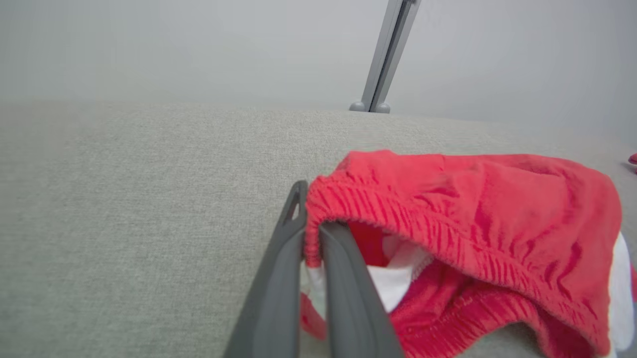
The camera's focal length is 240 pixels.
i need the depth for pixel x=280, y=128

I'd say 284 mm.

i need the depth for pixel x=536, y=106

I'd say 685 mm.

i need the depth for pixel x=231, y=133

I'd say 266 mm.

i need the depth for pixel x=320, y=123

I'd say 304 mm.

